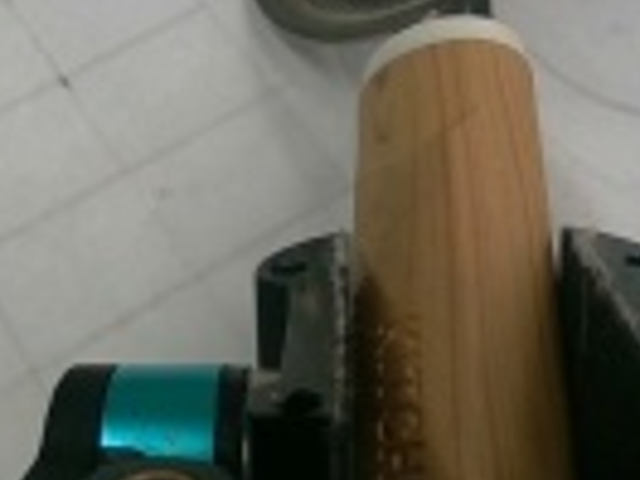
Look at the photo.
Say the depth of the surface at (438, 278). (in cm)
About 9 cm.
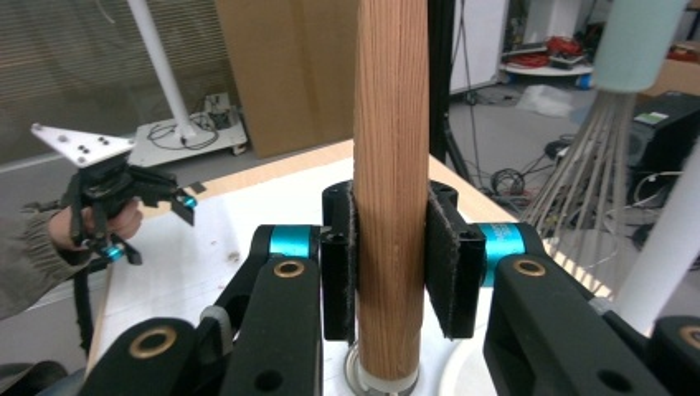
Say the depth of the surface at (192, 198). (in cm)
About 45 cm.
